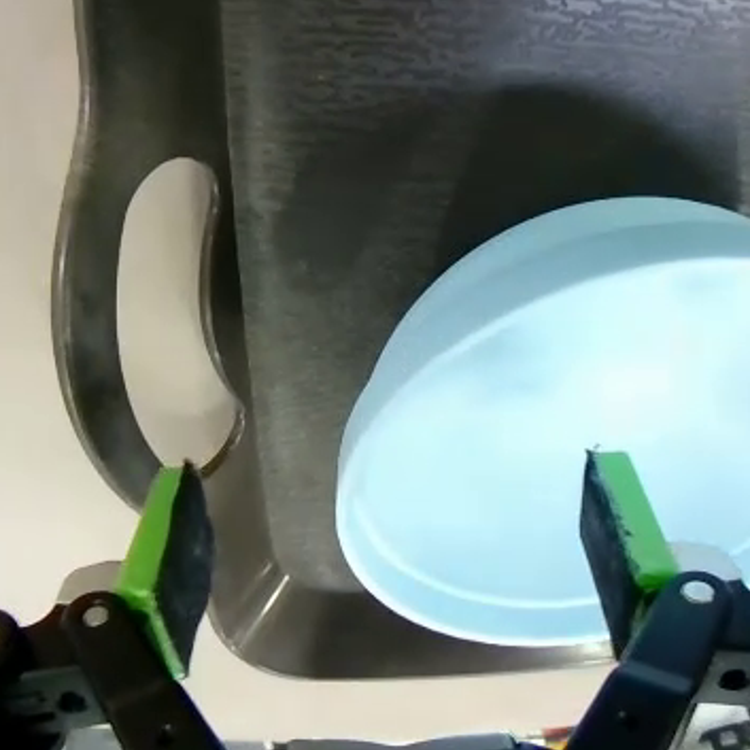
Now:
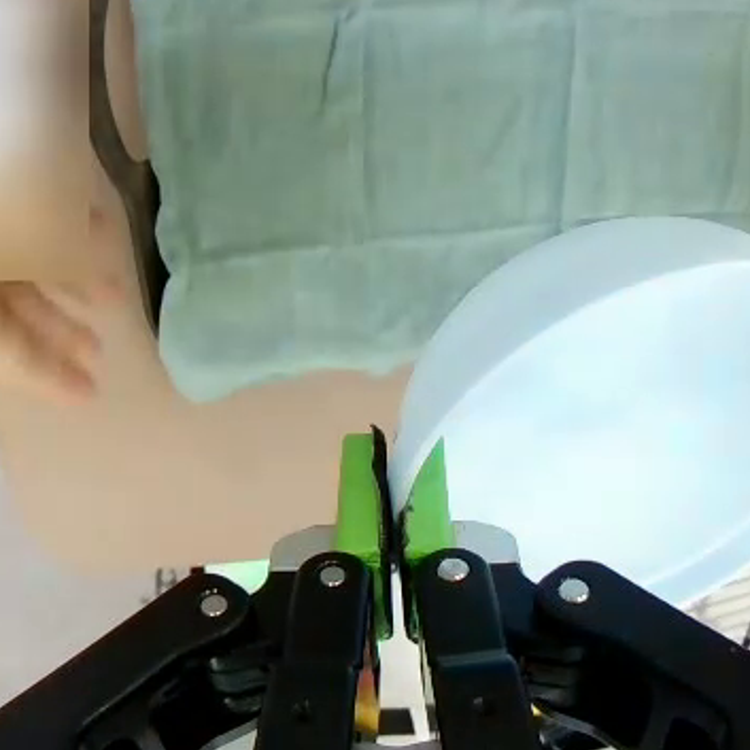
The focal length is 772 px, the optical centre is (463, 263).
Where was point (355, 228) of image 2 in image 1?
hidden
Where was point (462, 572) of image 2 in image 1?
on the gripper
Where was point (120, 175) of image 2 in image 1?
hidden
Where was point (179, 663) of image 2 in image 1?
on the gripper
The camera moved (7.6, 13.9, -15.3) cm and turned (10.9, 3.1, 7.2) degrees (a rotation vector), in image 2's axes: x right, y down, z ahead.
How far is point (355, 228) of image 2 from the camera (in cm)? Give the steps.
Match in image 1: hidden, so can't triangulate
Estimated depth ≈ 36.7 cm
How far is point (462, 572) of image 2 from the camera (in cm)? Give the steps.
Match in image 1: it moves with the camera, so can't triangulate
Estimated depth ≈ 10.7 cm
